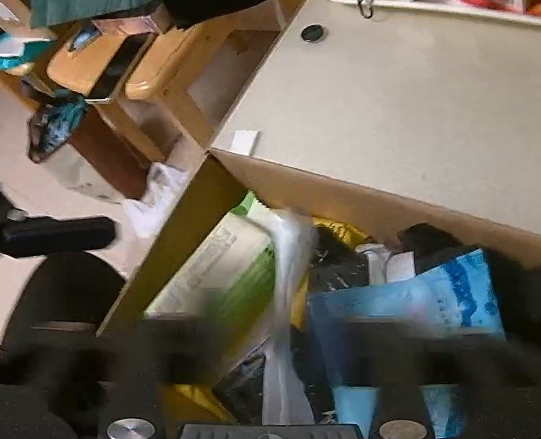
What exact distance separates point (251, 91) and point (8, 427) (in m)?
0.54

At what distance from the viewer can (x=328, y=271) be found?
22.2 cm

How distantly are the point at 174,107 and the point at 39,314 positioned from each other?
462 millimetres

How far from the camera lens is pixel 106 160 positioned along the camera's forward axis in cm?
109.4

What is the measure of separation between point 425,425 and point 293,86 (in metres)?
0.51

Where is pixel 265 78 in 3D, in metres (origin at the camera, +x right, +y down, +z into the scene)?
(-0.006, -0.174, 0.557)

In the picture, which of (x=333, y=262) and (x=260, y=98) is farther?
(x=260, y=98)

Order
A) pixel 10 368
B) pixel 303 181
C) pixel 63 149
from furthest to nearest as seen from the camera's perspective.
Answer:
1. pixel 63 149
2. pixel 303 181
3. pixel 10 368

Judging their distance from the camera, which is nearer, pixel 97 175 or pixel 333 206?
pixel 333 206

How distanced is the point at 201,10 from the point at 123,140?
53.1 cm

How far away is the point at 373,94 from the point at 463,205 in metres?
0.17

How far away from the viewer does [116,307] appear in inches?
10.62

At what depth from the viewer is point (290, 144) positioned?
49.5 cm

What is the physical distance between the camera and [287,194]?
0.29 m

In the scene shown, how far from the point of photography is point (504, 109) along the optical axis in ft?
1.32

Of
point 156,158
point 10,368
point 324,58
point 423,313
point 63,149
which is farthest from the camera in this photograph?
point 156,158

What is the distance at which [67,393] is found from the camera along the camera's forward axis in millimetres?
68

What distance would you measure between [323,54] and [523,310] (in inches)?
16.79

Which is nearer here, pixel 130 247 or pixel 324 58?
pixel 324 58

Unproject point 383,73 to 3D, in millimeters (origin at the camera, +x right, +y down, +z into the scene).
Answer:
(125, -161, 484)

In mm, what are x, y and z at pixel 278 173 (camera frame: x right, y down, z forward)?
(5, -27, 276)

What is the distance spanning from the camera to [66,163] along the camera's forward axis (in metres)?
1.06

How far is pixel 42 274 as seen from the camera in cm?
42.6
